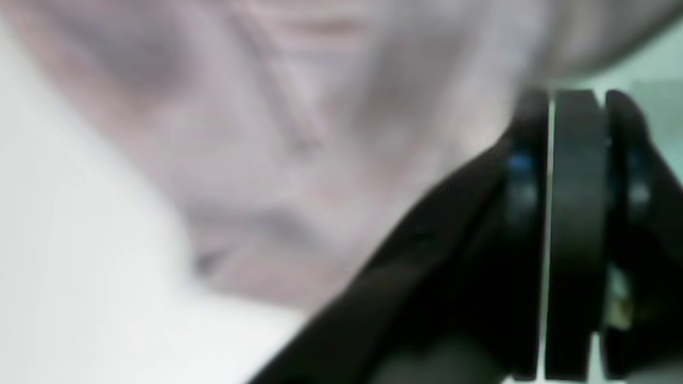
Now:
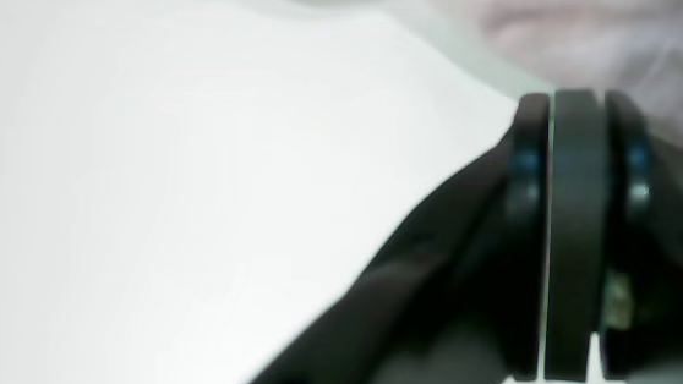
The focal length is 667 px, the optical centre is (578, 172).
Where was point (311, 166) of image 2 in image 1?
out of view
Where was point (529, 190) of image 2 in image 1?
on the gripper
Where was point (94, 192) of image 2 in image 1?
out of view
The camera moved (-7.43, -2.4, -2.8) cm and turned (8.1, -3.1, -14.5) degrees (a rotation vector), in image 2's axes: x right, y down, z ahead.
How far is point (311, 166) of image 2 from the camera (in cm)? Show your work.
Match in image 1: out of view, so can't triangulate
Estimated depth ≈ 16.9 cm
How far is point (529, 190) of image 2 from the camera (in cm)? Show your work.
Match in image 1: it moves with the camera, so can't triangulate
Estimated depth ≈ 9.5 cm
